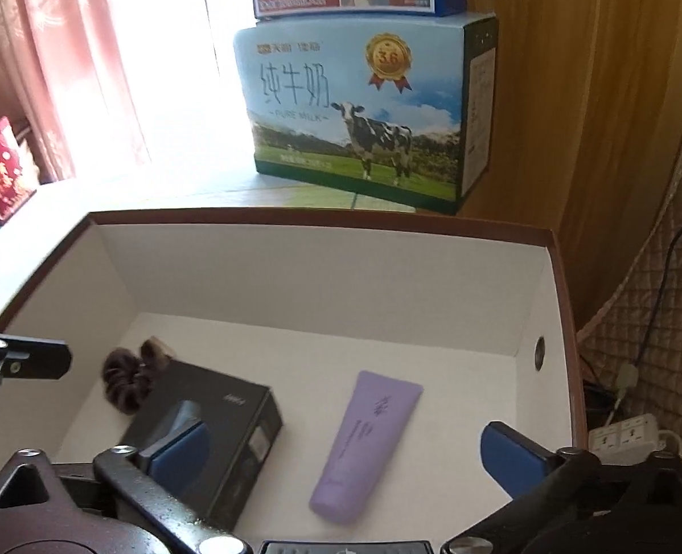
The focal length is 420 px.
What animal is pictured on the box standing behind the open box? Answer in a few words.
A black and white cow
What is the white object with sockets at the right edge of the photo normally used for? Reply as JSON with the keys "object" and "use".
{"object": "power strip", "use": "supplying electricity to plugged-in devices"}
Of the big box @ (324, 225) and the spot at (195, 47), which is a longer way from the camera? Reply in plain English.
The spot at (195, 47) sits farther back.
For my depth test, please say which of the spot at (202, 86) and the purple tube @ (365, 444) is the farther object. Reply in plain English.
My answer is the spot at (202, 86).
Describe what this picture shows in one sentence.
An open box with a white interior holds a purple tube, a dark box and a dark brown coiled item, with parts of a gripper in the foreground and a milk carton box, a curtain and a bright window behind.
